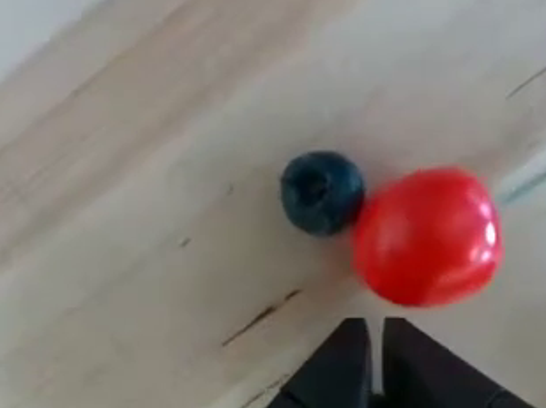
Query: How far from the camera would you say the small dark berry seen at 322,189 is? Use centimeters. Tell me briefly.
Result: It's roughly 10.1 centimeters from the lens.
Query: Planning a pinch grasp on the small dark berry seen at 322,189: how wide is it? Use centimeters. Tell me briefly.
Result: Best guess: 1.5 centimeters.
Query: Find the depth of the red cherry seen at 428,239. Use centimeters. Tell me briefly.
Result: The camera is 9.4 centimeters from the red cherry seen at 428,239.
